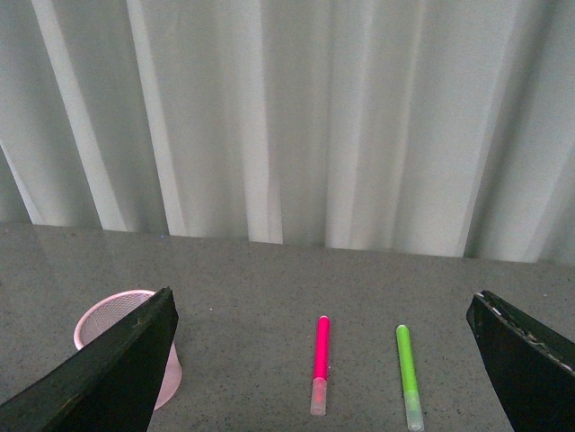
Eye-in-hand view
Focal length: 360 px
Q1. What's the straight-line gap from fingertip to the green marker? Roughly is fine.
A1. Looks like 0.33 m.

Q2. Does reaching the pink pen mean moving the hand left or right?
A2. That's right.

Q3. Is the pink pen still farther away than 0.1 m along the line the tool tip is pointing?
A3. Yes

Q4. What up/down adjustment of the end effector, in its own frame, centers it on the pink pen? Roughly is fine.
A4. A correction of 0.28 m down.

